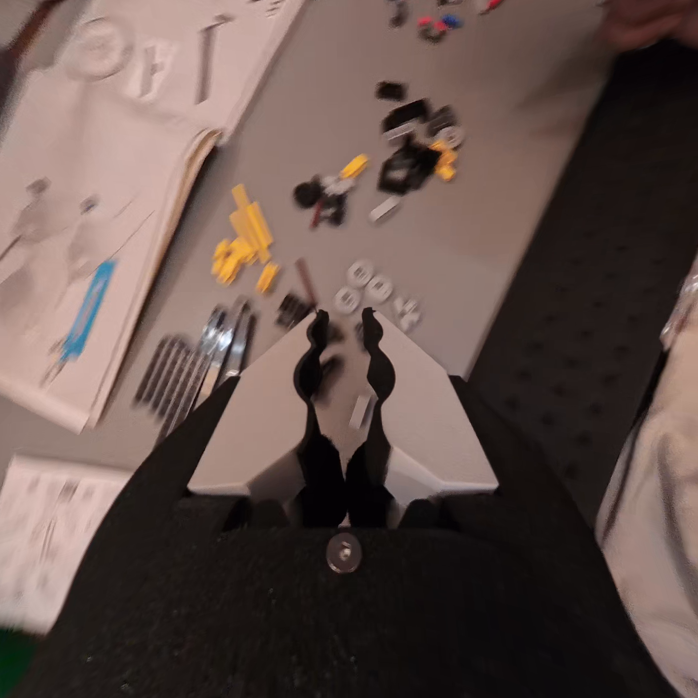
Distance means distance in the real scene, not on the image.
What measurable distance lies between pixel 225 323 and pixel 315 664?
0.22 meters

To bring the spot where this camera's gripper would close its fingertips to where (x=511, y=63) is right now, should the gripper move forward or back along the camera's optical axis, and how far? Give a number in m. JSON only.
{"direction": "forward", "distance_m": 0.093}

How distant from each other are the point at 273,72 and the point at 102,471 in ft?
1.18

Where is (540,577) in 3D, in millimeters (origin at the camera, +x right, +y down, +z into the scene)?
(32, 39, 50)

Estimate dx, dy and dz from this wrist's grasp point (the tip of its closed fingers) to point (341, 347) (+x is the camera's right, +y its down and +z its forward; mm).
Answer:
(-5, 13, 70)

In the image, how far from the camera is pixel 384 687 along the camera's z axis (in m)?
0.04

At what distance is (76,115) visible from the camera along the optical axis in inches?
10.02

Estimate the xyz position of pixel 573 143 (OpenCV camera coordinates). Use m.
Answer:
(0.179, -0.164, 0.233)

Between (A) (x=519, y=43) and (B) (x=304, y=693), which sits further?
(A) (x=519, y=43)

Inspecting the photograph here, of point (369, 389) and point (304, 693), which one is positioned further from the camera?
point (369, 389)

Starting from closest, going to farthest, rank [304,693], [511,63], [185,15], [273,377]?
[304,693] < [273,377] < [511,63] < [185,15]

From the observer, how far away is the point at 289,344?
111mm

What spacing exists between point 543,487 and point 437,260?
193mm

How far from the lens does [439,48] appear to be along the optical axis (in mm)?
252

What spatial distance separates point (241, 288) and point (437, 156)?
18.4cm

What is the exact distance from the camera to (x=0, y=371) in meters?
0.24

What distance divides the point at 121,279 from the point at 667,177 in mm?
407

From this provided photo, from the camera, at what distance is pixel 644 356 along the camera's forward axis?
0.19m

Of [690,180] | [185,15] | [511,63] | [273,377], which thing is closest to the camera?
[273,377]

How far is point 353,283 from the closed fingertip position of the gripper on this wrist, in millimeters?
80

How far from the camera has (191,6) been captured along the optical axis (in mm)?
270

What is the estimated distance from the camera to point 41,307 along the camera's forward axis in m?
0.24

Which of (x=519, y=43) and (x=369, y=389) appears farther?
(x=519, y=43)

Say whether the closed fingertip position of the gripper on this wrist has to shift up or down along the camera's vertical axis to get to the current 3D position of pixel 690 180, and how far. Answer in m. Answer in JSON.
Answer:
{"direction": "up", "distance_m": 0.101}

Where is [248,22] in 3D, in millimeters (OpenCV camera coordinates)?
(-90, -294, 264)

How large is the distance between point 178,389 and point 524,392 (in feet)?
0.80

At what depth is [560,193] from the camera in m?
0.22
